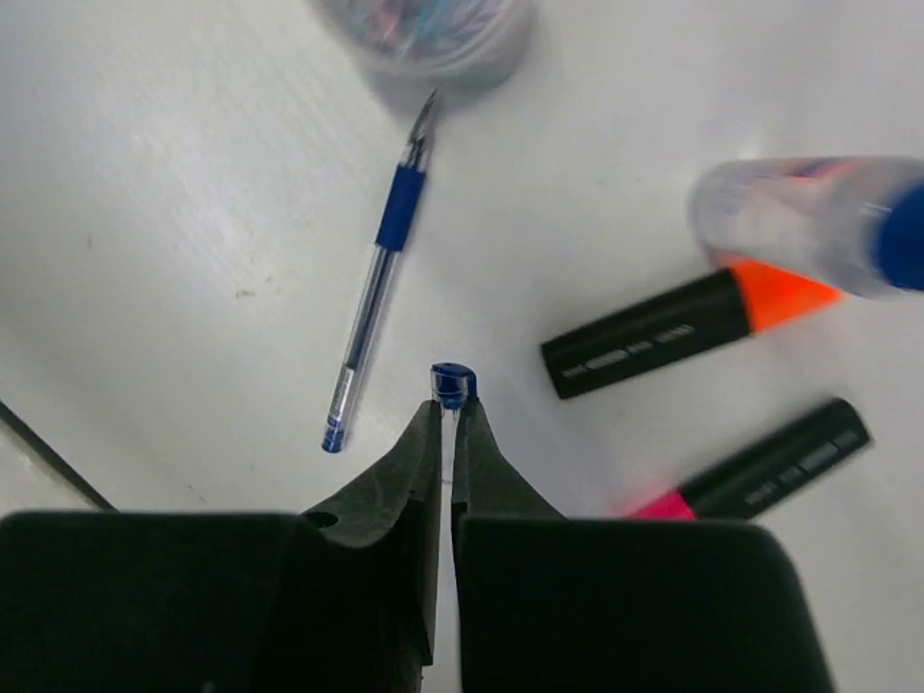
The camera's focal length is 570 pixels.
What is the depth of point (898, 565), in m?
0.246
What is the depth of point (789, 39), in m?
0.186
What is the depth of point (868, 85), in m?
0.190
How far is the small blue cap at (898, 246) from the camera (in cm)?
11.5
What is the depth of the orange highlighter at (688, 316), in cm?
20.4
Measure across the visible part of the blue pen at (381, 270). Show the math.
Actual span ≈ 13.9 cm
Edge pixels: (326, 449), (436, 93)
Span in the image = √((436 − 326)² + (449 − 93)²) = 373 px
